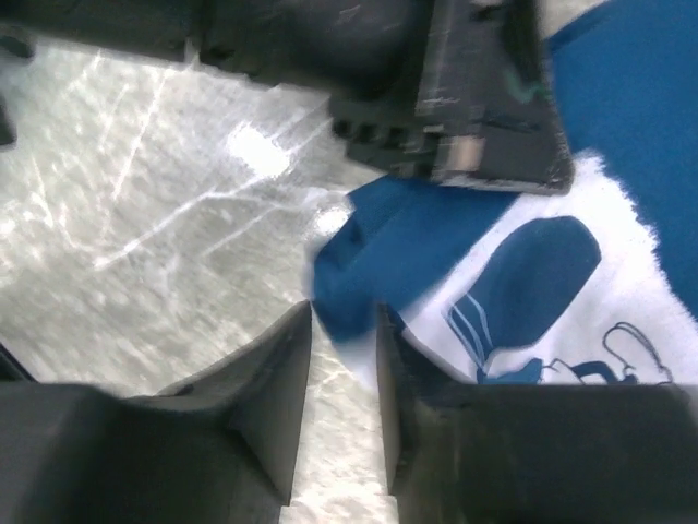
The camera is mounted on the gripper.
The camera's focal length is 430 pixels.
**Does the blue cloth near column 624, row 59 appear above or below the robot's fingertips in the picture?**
Above

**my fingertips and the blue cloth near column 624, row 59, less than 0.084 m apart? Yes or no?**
No

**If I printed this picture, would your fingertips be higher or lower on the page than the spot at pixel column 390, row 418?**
Higher

